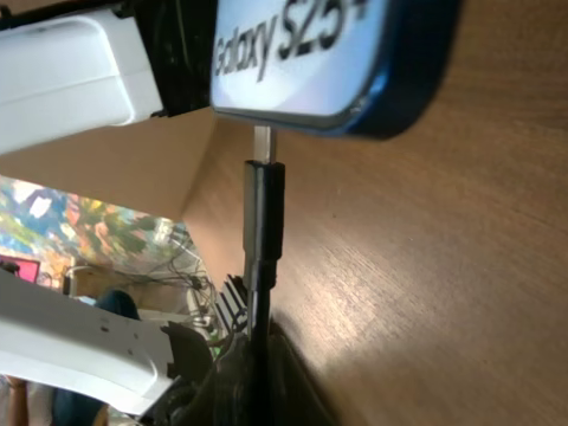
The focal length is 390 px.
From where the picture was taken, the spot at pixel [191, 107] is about 21.2 cm away.
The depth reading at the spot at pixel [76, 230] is 224.6 cm.
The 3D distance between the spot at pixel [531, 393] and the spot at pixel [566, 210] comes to 12.0 cm.
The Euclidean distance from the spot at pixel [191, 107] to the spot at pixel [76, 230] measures 236.8 cm.
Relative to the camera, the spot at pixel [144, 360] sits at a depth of 30.7 cm.
